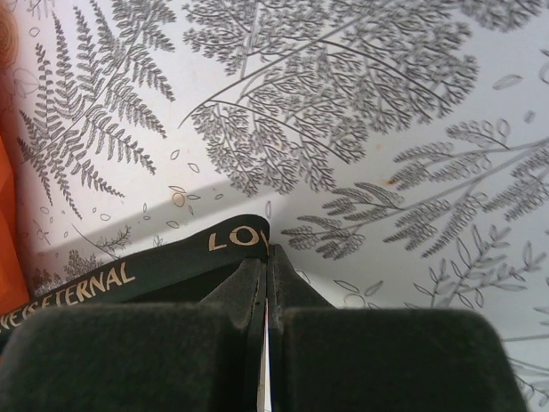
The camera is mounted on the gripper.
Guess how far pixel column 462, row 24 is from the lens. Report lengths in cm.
It's 10.4 centimetres away.
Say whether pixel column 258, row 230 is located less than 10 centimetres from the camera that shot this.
No.
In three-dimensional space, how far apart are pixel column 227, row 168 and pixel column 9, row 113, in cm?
The distance is about 16.9 centimetres.
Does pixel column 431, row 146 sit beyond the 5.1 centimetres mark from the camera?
Yes.
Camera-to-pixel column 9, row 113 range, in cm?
Looks like 22.1 centimetres.
